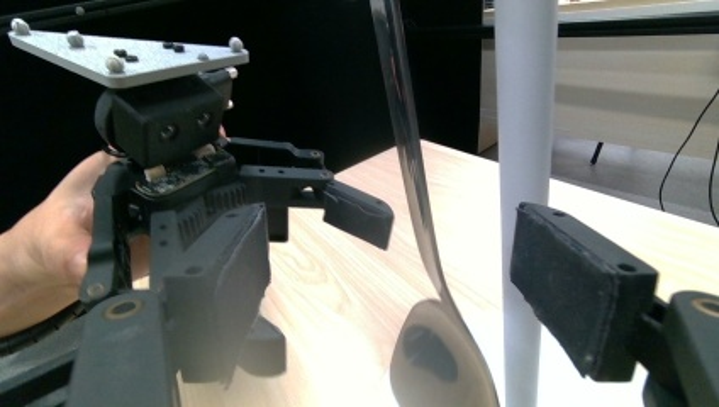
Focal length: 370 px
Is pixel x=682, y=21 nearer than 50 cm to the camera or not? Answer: No.
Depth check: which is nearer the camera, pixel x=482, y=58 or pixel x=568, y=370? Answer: It looks like pixel x=568, y=370 is nearer.
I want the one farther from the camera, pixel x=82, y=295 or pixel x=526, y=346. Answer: Pixel x=526, y=346 is the farther one.
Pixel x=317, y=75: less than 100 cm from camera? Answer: No.
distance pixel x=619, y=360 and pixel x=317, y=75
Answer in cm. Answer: My estimate is 138.2 cm.
